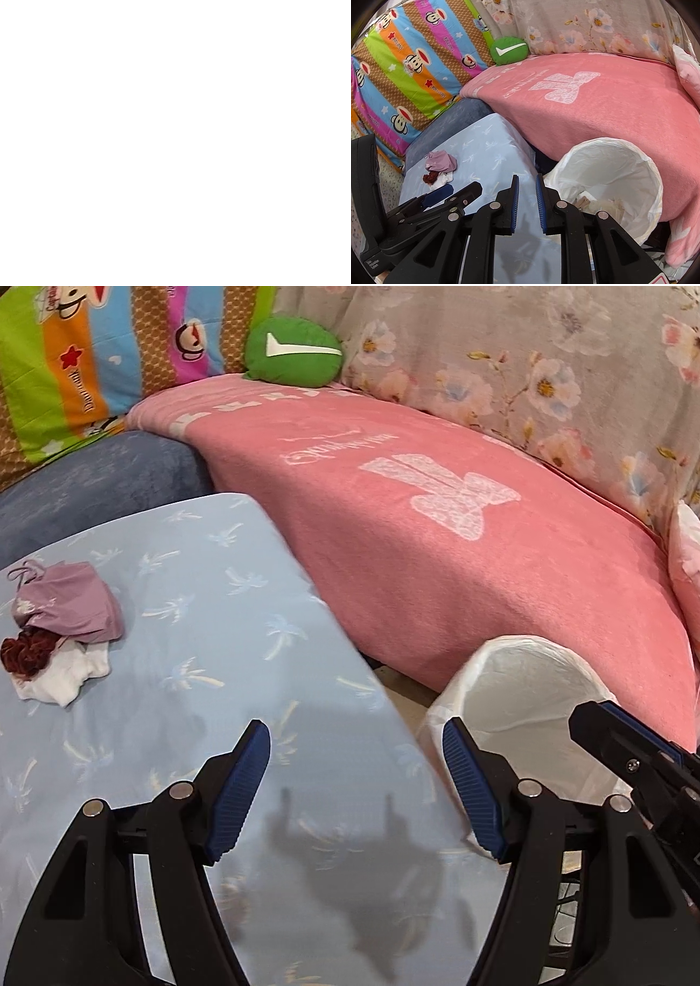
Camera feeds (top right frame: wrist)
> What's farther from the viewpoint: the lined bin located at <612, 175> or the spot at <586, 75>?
The spot at <586, 75>.
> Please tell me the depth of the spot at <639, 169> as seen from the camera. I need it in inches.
8.9 inches.
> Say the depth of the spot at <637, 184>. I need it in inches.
9.4 inches.
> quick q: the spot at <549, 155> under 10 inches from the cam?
No.
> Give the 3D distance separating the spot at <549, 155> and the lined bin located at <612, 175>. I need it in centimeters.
26.3 centimeters.
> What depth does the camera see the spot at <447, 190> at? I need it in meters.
0.174 meters.
